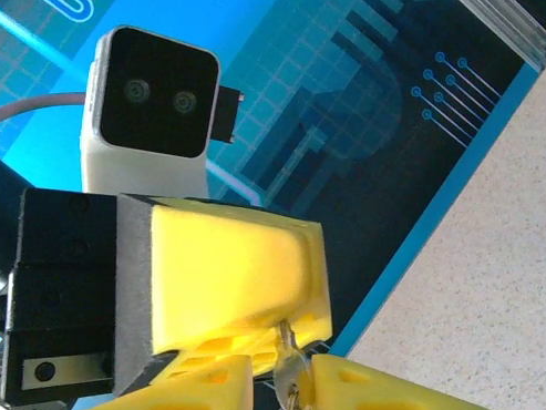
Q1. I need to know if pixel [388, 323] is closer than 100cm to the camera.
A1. yes

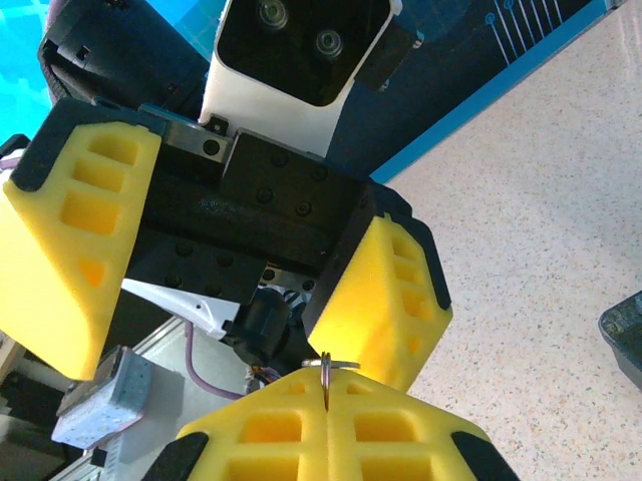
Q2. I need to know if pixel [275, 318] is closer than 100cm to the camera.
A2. yes

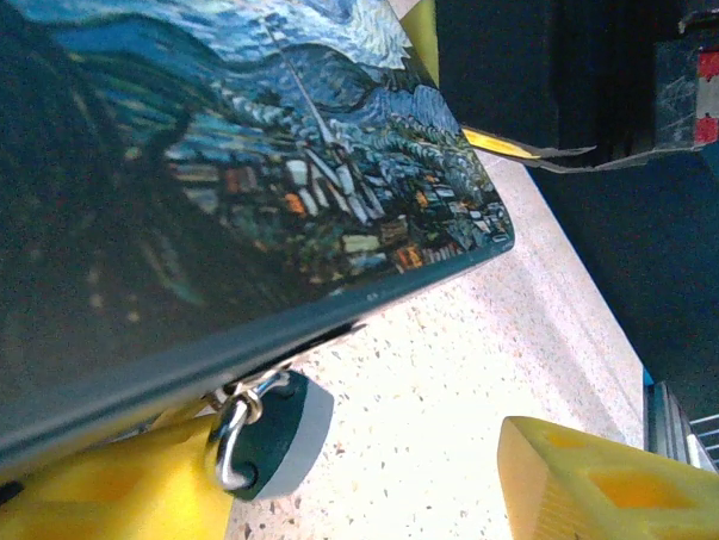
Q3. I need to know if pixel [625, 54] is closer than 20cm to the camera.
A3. yes

